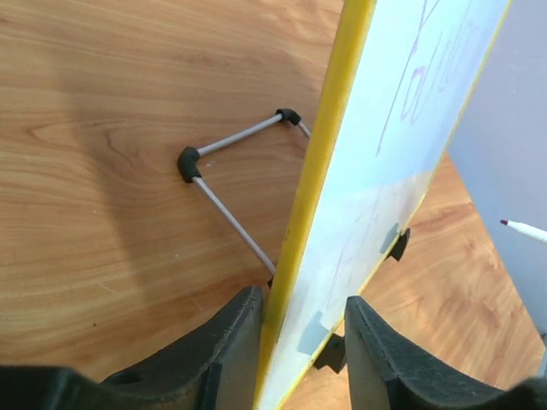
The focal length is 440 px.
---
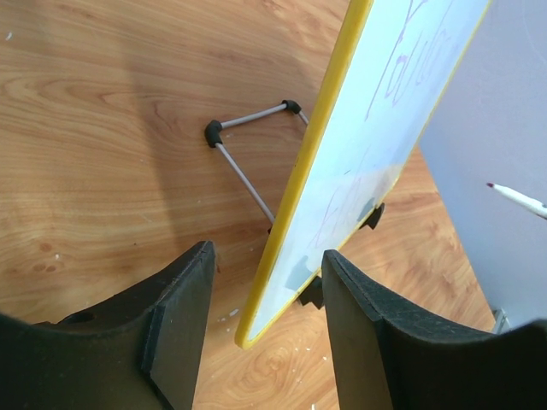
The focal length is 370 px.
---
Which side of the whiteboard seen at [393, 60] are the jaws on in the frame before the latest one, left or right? Left.
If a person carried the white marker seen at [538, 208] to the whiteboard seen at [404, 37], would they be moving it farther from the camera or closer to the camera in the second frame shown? Closer.
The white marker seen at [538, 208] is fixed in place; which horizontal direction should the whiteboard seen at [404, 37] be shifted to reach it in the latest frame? Right.
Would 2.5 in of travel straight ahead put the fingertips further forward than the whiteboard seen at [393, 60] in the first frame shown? Yes.
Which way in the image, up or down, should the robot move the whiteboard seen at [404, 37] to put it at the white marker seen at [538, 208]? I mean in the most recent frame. Down.
